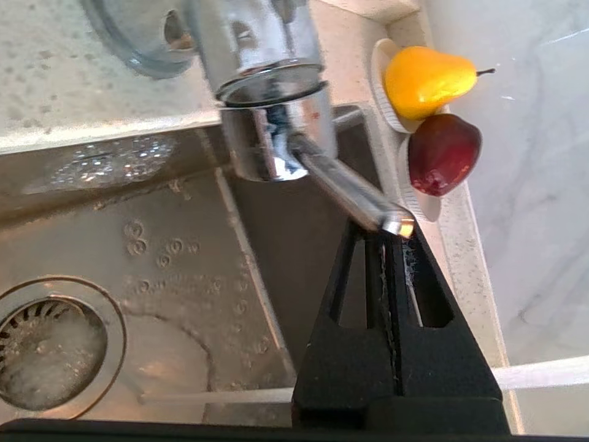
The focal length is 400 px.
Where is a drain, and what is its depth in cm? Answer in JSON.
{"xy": [47, 345], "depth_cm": 31.8}
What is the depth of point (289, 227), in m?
0.48
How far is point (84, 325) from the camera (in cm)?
34.3
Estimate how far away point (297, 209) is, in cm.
46.8
